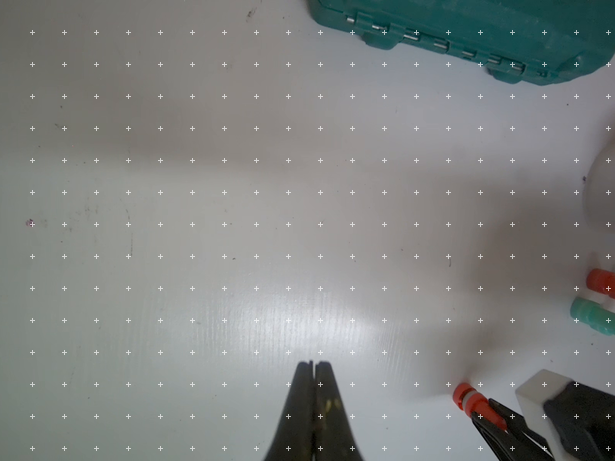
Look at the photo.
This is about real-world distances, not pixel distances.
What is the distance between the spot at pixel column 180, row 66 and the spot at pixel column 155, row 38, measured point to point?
20 millimeters
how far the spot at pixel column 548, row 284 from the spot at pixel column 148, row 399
412 millimeters
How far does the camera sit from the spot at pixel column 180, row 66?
174 millimeters
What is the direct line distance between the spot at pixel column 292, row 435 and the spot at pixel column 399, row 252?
194 millimeters
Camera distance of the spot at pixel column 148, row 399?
205 millimeters
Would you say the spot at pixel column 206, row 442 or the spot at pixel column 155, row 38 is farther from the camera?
the spot at pixel column 206, row 442
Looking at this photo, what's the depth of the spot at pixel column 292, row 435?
63 millimeters
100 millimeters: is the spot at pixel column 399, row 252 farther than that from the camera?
yes
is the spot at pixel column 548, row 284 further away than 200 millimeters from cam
yes
